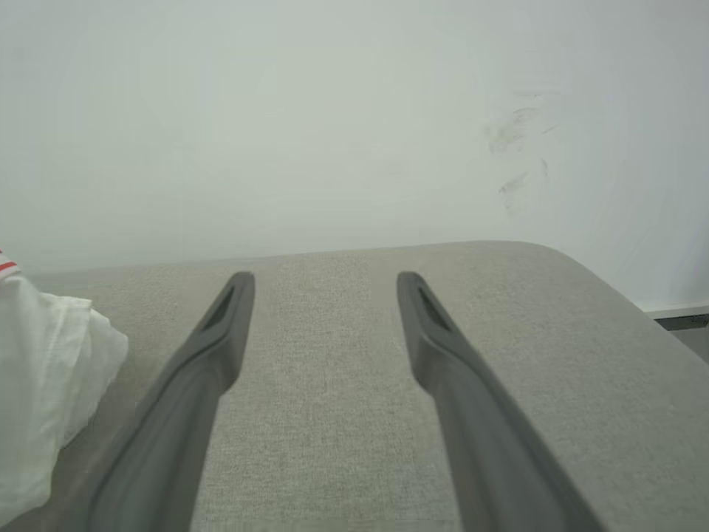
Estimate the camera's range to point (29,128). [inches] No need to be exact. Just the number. 19
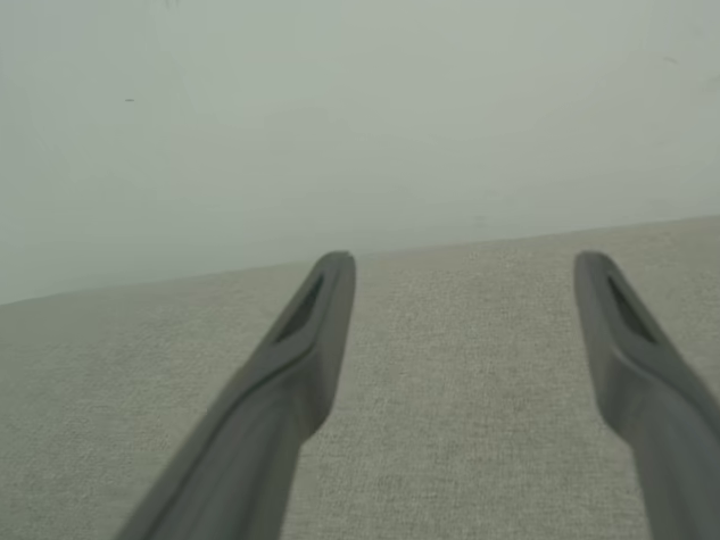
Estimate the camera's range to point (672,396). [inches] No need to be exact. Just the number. 3
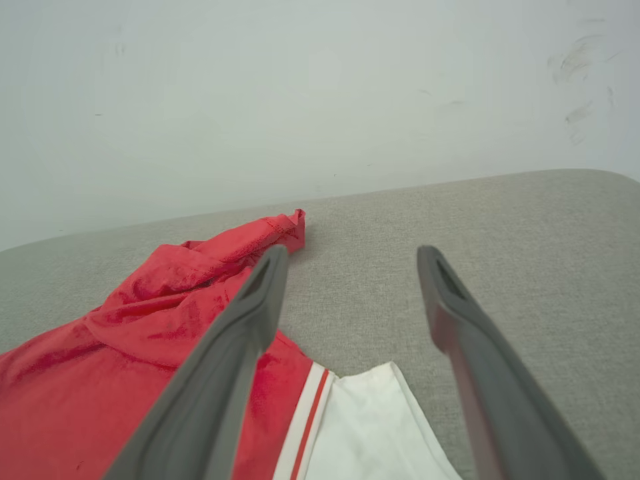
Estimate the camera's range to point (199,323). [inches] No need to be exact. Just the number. 11
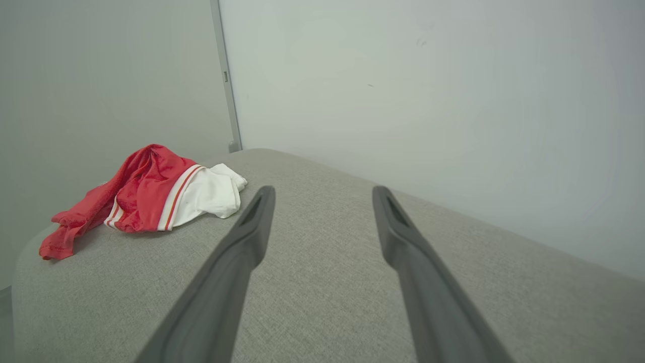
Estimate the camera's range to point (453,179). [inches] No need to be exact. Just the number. 21
